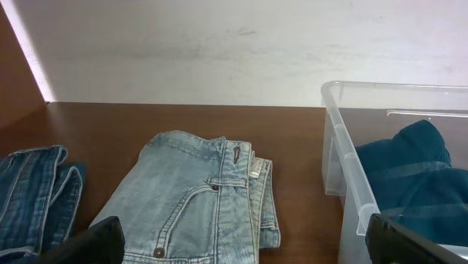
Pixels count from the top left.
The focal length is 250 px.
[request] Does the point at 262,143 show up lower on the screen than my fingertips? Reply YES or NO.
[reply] NO.
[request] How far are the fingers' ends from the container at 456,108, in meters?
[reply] From the end effector fingertips to the container at 456,108 it is 0.386 meters.
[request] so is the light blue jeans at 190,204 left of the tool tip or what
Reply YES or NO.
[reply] YES
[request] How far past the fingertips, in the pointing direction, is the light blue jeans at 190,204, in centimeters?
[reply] Projected onto the approach axis, the distance from the fingertips to the light blue jeans at 190,204 comes to 16.1 centimeters.
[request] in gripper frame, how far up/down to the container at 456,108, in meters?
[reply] The TCP, moving up or down in the tool frame to center on the container at 456,108, needs to go 0.038 meters down.
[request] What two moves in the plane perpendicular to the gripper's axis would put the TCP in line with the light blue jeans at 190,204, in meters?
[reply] To line the gripper up with the light blue jeans at 190,204 in its own frame, it should move 0.066 meters to the left and 0.126 meters down.
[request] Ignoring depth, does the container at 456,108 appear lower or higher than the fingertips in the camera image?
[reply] In the camera image, the container at 456,108 appears higher than the fingertips.
